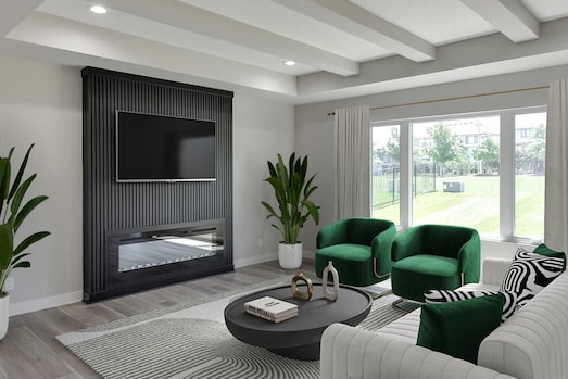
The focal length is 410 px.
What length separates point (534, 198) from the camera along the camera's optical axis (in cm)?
438

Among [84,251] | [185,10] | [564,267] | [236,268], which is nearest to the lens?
[564,267]

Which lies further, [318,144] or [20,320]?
[318,144]

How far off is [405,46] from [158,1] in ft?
7.35

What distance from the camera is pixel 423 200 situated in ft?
17.4

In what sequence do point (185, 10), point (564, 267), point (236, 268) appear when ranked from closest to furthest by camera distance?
point (564, 267) < point (185, 10) < point (236, 268)

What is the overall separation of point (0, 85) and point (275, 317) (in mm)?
3189

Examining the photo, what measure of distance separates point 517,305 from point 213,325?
2336 millimetres

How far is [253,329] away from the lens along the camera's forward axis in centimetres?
258

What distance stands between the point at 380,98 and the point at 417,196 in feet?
4.49

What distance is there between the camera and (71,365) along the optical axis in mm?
2818

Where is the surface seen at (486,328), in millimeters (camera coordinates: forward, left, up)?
(1604, -770, -529)

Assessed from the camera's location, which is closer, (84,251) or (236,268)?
(84,251)

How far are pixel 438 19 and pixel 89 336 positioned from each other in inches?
153

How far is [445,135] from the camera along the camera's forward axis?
506 cm

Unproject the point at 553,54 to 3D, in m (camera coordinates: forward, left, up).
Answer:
(3.68, -2.39, 1.20)

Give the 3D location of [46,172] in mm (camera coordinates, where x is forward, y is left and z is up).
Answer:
(3945, 2277, 168)

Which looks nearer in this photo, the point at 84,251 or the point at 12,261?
the point at 12,261

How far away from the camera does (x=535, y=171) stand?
4368 mm

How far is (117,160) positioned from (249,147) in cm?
201

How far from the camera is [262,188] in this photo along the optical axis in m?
6.04

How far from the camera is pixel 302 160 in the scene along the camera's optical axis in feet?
21.0

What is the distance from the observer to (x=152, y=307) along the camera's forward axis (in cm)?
400
